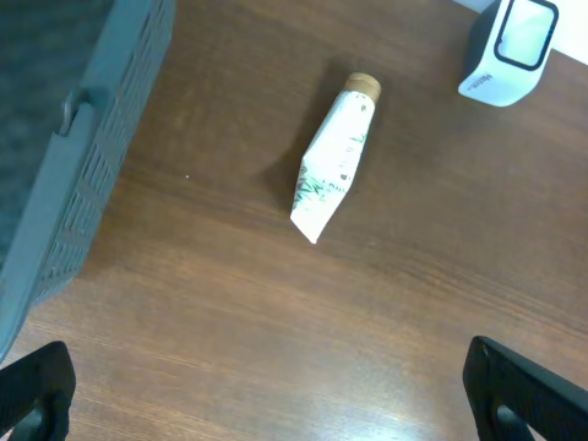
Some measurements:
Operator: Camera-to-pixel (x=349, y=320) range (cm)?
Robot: approx. 50.1 centimetres
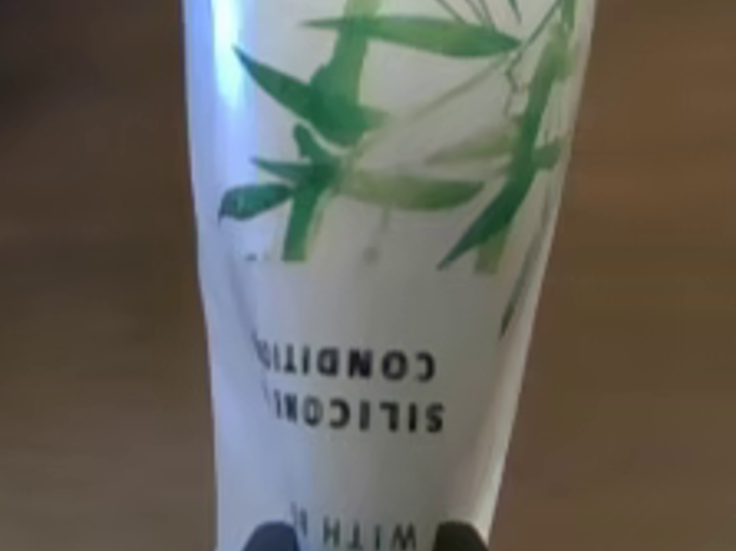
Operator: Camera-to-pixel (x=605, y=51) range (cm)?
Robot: approx. 22.0 centimetres
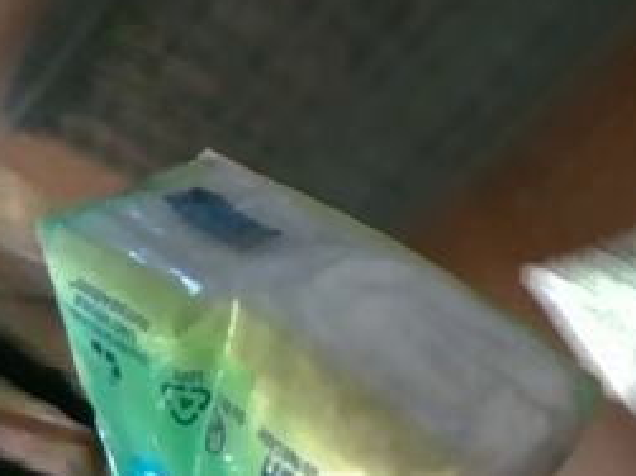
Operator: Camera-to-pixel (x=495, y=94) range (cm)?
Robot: approx. 57.4 centimetres
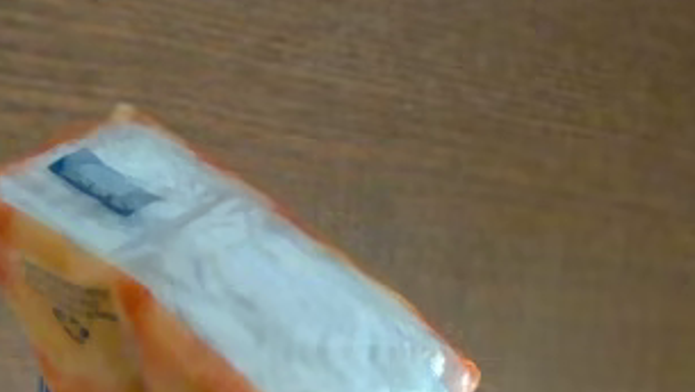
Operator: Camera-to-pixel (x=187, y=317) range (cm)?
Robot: approx. 7.1 centimetres
